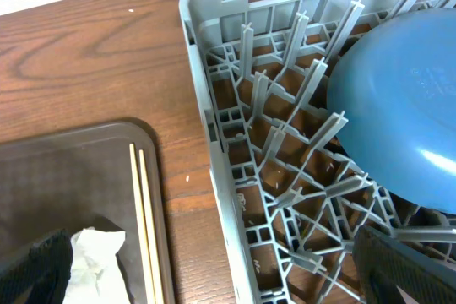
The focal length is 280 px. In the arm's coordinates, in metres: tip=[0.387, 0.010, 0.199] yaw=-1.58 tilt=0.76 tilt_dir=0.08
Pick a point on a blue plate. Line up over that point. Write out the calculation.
Blue plate: at (407, 87)
Where the gripper would land: (226, 247)
Gap right in the picture ≈ 0.147 m
Gap up in the picture ≈ 0.122 m
Picture right, in the arm's axes = (cos(yaw), sin(yaw)) = (cos(-1.58), sin(-1.58)) = (-0.009, -1.000)
Picture up, in the arm's axes = (-sin(yaw), cos(yaw)) = (1.000, -0.009)
Move = gap right × picture right + gap up × picture up = 0.147 × (-0.009, -1.000) + 0.122 × (1.000, -0.009) = (0.121, -0.148) m
Goal = tip + move = (0.387, 0.010) + (0.121, -0.148) = (0.508, -0.138) m
Length of the move = √(0.121² + (-0.148)²) = 0.191 m
Lined up before moving (within 0.02 m)? 0.191 ≥ 0.02, so no
